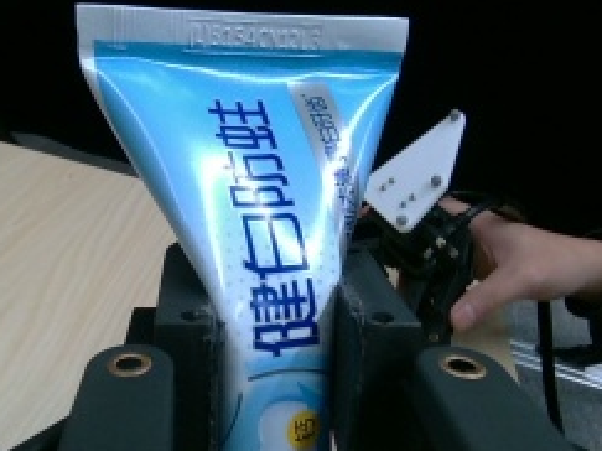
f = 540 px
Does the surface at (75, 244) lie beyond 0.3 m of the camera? Yes
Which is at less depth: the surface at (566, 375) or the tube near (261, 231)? The tube near (261, 231)
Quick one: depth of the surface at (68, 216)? 46.7 cm
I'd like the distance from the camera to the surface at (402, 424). 8.0 cm
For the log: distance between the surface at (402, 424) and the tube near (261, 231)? 3.6 cm
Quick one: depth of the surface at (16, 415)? 29.1 cm
